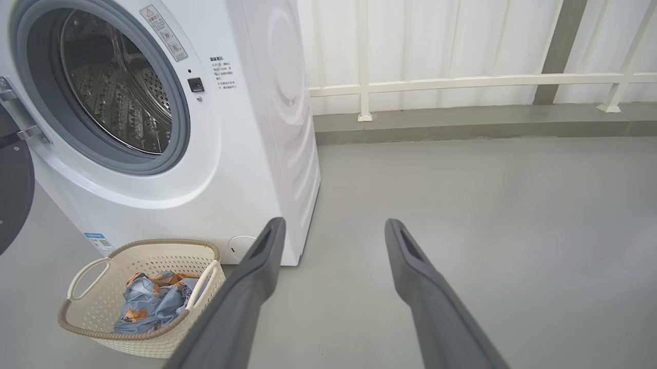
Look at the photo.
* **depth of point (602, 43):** 87.1 cm
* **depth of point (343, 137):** 105.7 cm
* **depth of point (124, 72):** 58.7 cm
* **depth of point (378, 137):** 104.4 cm
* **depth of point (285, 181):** 49.1 cm
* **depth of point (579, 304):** 43.6 cm
